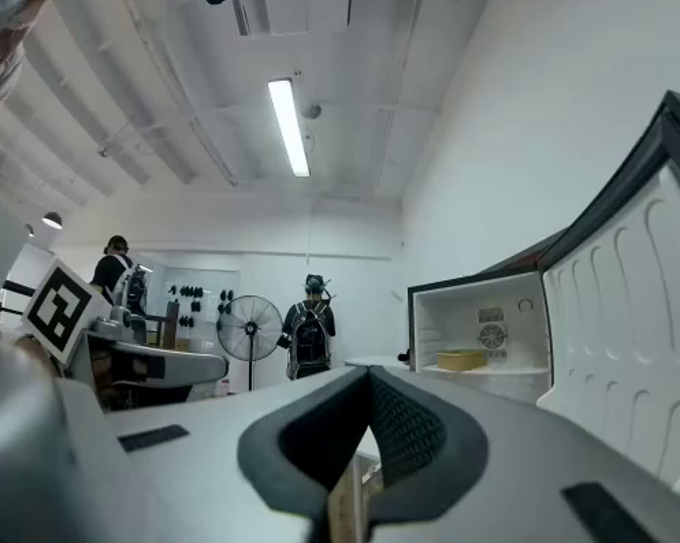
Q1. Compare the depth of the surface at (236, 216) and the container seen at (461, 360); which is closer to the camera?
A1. container seen at (461, 360)

